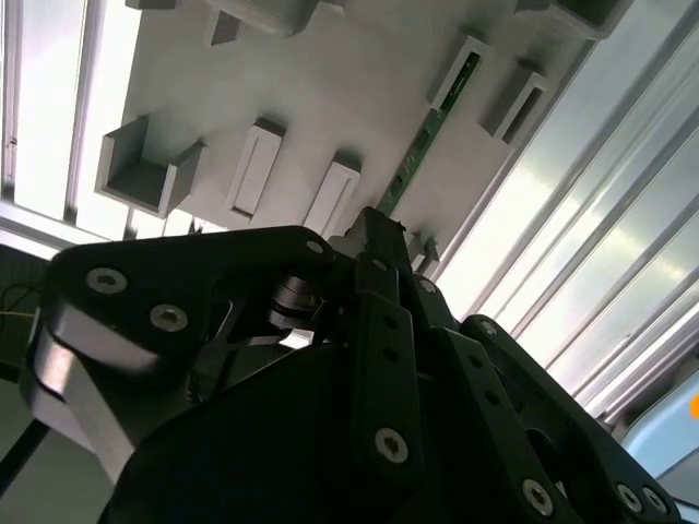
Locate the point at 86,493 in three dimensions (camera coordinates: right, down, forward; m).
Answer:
(-0.856, 0.772, 1.402)

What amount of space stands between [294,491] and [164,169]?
0.774 ft

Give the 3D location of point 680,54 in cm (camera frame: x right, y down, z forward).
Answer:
(17.4, -10.7, 22.4)

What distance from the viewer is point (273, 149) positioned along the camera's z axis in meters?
0.24

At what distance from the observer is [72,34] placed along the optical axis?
0.23 m

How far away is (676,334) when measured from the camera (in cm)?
31.5

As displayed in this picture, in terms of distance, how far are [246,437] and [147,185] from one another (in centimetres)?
21.1

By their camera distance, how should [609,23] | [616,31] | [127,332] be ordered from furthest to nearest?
[616,31] → [609,23] → [127,332]

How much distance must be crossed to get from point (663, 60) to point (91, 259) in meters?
0.28

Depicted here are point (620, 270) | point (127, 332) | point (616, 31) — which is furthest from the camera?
point (620, 270)

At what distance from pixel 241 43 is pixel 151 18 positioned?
46 mm

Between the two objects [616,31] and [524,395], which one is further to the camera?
[616,31]

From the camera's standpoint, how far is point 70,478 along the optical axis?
1.42 m

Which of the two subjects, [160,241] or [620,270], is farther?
[620,270]

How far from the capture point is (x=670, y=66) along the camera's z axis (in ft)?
0.74

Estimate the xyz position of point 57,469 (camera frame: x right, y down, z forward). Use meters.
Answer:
(-0.972, 0.707, 1.431)

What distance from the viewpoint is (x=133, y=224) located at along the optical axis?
0.29 metres

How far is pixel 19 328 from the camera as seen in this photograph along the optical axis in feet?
4.66

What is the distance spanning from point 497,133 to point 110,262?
0.19m

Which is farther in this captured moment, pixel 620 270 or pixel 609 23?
pixel 620 270

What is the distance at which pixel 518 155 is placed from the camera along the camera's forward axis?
0.25m

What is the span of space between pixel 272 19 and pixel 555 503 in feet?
0.35

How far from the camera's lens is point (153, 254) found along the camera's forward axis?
0.09 meters
